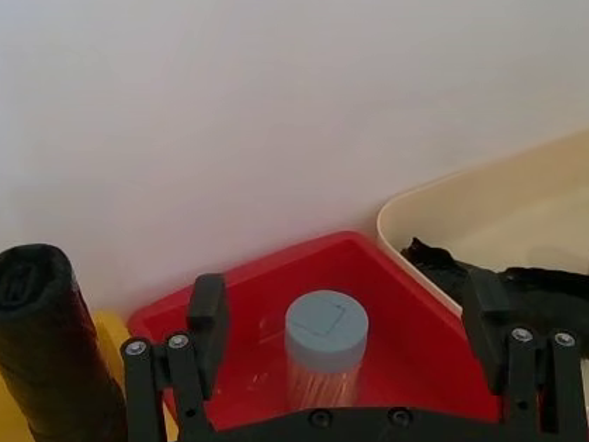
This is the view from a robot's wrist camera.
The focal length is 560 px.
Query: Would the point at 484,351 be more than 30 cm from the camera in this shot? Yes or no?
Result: No.
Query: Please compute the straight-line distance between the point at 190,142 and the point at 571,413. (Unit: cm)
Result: I'd say 26.6 cm.
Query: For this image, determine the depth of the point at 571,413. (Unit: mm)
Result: Depth: 129 mm.
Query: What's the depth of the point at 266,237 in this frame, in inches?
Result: Close to 16.8 in.
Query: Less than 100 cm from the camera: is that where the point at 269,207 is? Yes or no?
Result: Yes.
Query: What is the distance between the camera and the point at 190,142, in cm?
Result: Roughly 34.2 cm.
